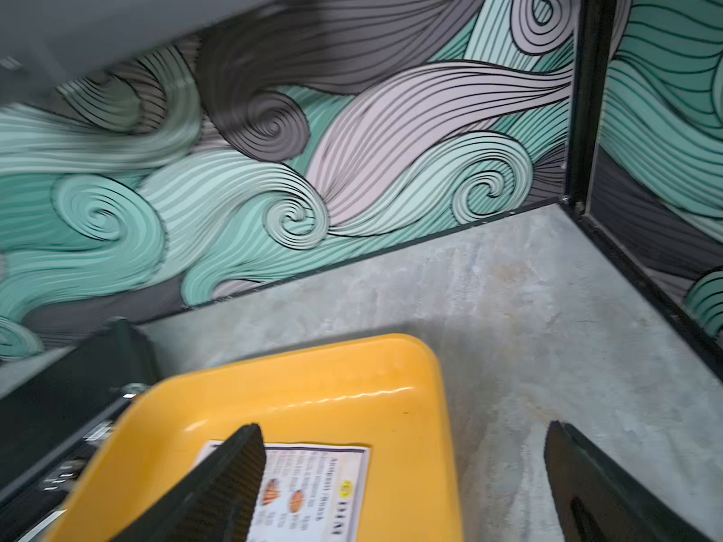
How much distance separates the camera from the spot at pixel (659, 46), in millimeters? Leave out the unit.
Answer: 273
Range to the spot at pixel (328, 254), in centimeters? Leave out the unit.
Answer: 58.7
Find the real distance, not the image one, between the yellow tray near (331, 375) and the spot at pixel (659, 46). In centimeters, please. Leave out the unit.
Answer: 47.4
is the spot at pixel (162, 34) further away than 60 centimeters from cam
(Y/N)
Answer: N
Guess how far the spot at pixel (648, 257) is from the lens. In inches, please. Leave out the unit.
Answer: 13.4
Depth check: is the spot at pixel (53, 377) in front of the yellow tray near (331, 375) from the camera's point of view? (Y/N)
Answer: N
